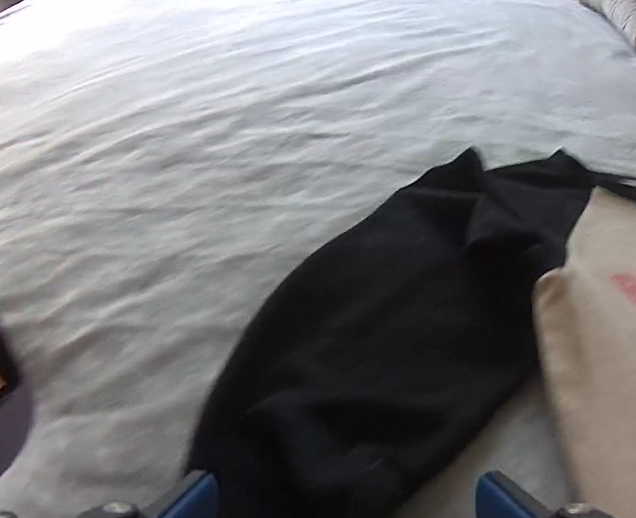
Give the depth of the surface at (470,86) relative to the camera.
Approx. 58.7 centimetres.
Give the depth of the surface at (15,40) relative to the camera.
Approx. 93.8 centimetres.
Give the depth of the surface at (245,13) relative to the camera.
Approx. 91.0 centimetres.
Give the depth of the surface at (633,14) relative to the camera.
Approx. 89.7 centimetres.
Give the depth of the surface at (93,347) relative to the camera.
Approx. 26.1 centimetres.
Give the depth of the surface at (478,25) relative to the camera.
Approx. 87.4 centimetres.
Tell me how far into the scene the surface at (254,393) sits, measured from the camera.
Approx. 22.0 centimetres.
